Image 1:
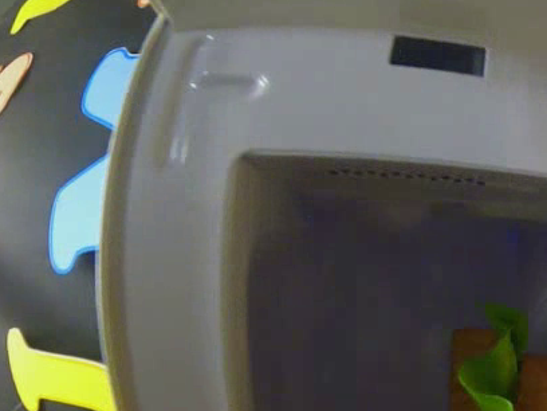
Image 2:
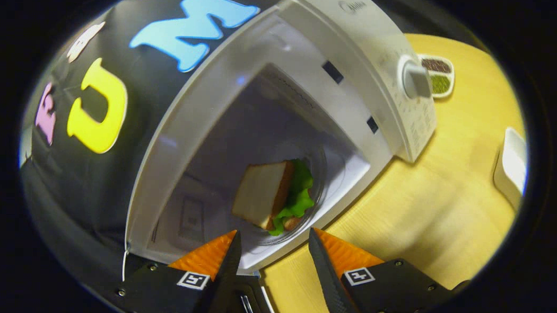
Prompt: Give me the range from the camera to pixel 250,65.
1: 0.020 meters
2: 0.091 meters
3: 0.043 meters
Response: 2

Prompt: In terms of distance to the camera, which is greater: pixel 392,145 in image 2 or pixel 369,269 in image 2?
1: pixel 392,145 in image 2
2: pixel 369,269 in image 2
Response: 1

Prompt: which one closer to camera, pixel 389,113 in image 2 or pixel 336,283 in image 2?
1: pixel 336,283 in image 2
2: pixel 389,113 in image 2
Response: 1

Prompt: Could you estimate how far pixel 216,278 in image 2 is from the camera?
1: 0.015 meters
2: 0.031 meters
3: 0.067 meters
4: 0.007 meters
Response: 3

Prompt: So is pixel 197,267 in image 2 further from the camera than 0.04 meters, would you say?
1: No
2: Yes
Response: 2

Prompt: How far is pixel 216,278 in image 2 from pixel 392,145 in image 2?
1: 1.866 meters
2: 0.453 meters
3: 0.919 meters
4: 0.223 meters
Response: 4

